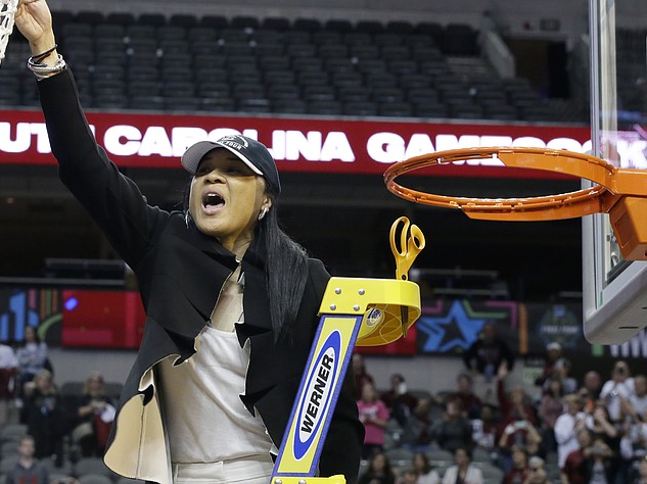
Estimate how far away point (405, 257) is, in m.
3.246
